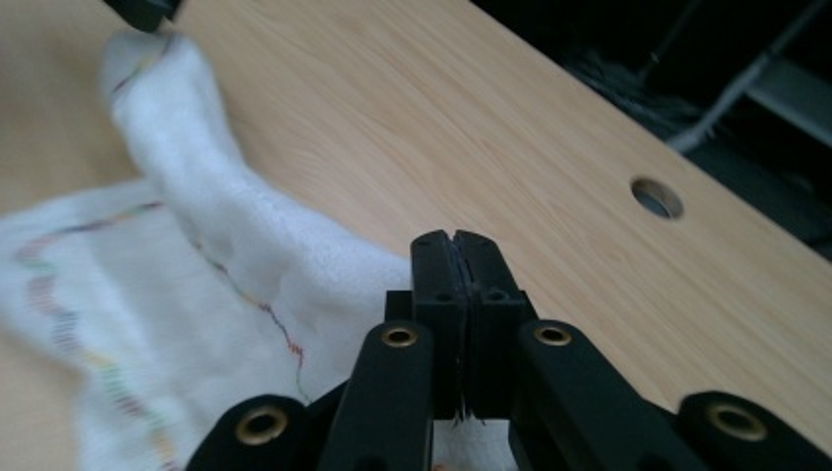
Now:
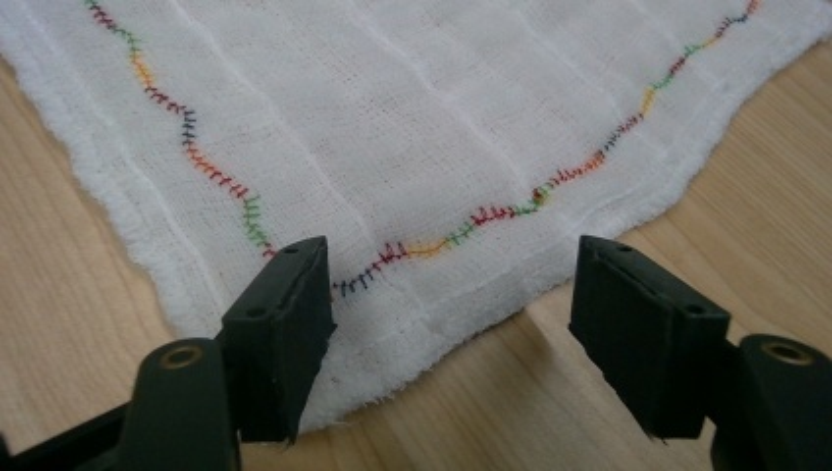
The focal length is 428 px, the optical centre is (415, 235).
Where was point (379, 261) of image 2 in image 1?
out of view
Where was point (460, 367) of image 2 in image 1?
out of view
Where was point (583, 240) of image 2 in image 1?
on the gripper
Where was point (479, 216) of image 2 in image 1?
out of view
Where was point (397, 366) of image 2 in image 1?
out of view
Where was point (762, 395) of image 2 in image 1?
on the gripper
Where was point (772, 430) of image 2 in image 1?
on the gripper
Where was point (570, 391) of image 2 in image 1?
out of view
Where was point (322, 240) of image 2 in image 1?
on the gripper
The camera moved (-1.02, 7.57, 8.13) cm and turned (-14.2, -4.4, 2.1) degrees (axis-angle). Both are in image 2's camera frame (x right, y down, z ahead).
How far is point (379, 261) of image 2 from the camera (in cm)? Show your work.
Match in image 1: out of view, so can't triangulate
Depth ≈ 11.6 cm
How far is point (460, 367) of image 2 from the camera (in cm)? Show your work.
Match in image 1: out of view, so can't triangulate
Depth ≈ 10.8 cm
